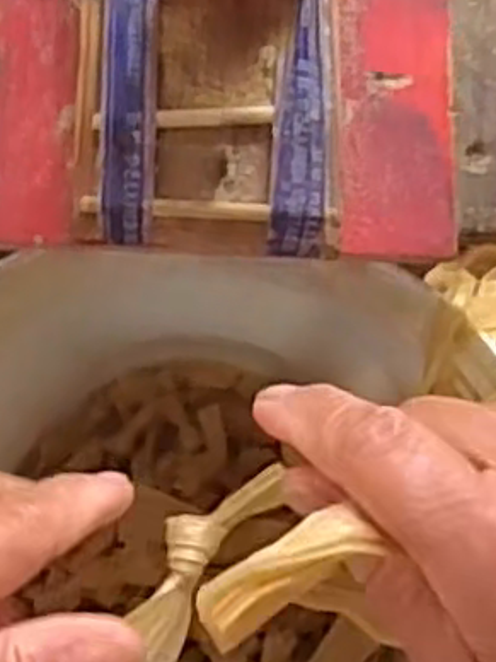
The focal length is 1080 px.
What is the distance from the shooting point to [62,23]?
0.374 metres

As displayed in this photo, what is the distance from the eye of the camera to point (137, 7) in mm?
352

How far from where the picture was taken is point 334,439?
24.7 centimetres

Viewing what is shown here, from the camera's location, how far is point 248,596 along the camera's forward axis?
225mm

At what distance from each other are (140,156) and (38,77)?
56 millimetres

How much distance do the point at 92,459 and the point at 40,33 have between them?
408 millimetres

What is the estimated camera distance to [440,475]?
0.774ft

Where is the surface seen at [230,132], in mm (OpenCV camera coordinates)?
(-6, -65, 351)

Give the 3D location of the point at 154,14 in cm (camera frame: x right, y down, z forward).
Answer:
(-3.1, -10.6, 35.4)

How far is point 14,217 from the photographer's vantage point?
0.363 metres

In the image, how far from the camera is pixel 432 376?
44.5 cm

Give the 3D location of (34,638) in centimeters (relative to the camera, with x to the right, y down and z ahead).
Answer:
(-4.9, 7.0, 25.3)

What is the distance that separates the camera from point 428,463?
238mm

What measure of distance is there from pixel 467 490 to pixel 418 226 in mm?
152

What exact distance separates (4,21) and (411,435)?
22.1cm

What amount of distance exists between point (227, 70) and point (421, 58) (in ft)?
0.239

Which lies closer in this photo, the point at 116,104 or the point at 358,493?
the point at 358,493

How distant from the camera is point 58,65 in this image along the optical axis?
0.370 metres

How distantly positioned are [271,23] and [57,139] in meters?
0.083
